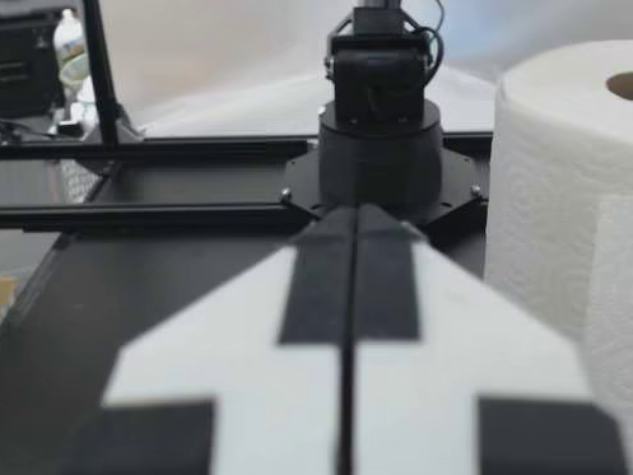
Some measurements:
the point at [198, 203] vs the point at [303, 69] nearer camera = point at [198, 203]
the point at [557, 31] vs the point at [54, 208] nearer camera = point at [54, 208]
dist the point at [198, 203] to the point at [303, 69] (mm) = 339
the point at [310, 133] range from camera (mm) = 1014
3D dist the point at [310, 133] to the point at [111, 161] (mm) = 244
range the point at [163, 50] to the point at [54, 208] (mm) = 283
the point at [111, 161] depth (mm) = 989
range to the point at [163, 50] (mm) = 1027
